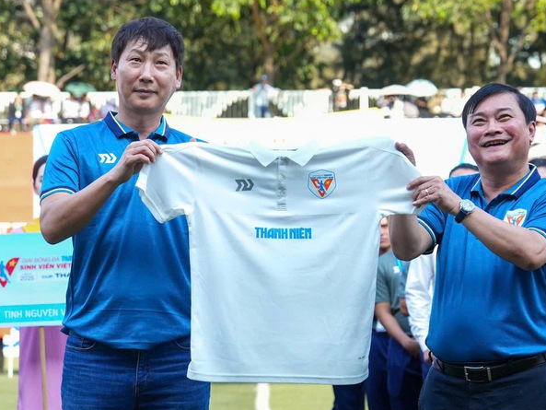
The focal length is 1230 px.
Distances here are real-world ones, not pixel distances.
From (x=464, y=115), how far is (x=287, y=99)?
29.8m

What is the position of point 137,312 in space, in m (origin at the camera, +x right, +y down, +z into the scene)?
(-0.44, 0.35, 4.04)

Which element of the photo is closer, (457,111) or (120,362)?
(120,362)

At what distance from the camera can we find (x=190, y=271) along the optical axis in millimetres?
4214

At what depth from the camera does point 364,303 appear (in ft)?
14.3

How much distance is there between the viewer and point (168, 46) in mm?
4162

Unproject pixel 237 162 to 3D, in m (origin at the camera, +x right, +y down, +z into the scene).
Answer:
(-0.12, -0.15, 4.25)

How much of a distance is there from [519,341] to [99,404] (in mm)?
1448

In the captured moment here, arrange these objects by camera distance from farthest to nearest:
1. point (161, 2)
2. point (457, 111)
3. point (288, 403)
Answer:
point (161, 2)
point (457, 111)
point (288, 403)

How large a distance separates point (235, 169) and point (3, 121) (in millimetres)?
30770

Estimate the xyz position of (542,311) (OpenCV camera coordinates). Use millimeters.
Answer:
(947, 375, 4321)

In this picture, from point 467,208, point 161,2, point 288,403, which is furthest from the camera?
point 161,2

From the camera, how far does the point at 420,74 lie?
4718 cm

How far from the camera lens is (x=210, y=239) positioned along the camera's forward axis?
4216 mm

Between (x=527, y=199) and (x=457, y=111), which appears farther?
(x=457, y=111)

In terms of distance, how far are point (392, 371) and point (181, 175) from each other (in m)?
4.92

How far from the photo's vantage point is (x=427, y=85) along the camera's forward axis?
32.1 meters

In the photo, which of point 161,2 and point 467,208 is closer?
point 467,208

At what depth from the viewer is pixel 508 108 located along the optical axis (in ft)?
14.1

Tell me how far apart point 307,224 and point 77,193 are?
33.6 inches

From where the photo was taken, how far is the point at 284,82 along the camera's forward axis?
140 ft

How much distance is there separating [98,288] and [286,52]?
38.1 metres

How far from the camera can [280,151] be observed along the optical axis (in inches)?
169
